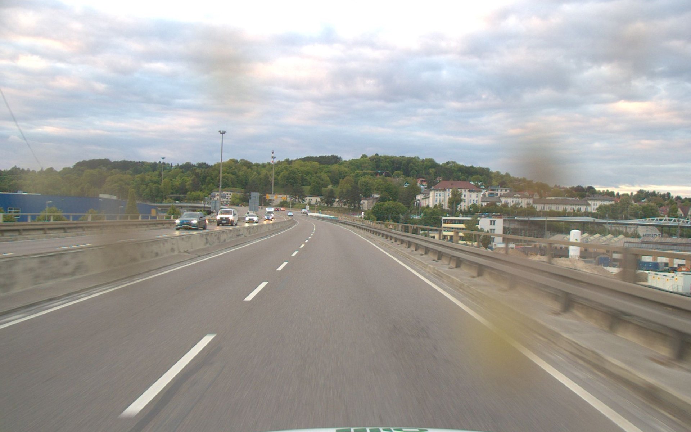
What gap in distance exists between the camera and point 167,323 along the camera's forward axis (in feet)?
26.6

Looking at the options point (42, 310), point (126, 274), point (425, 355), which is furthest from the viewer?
point (126, 274)

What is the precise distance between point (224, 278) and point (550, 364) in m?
9.38

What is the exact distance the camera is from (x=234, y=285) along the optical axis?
12469 millimetres

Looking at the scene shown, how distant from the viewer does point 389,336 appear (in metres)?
7.44

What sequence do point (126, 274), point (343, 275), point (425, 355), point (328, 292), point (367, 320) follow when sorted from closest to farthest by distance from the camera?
point (425, 355), point (367, 320), point (328, 292), point (126, 274), point (343, 275)

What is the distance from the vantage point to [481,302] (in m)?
10.4

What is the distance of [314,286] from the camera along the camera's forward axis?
12332 millimetres

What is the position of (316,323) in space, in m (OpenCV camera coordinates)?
(-0.50, 1.49, 8.20)

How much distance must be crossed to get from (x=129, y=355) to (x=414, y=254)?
14.8 m

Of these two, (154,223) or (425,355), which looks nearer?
(425,355)

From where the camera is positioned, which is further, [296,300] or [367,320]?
[296,300]

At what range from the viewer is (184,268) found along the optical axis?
16.2 metres

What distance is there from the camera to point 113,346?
670 cm

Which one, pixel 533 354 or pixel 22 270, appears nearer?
pixel 533 354

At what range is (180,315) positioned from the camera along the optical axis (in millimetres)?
8711

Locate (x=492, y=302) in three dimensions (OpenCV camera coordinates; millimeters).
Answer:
(2415, 1470, 9925)

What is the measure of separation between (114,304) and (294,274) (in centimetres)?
576

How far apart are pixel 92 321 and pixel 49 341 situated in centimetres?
130

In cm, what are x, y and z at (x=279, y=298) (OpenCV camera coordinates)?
(-132, 149, 1061)

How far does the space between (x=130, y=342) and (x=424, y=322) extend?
3.96 m

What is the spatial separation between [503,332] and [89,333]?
210 inches

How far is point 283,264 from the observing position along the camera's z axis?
17.9 meters
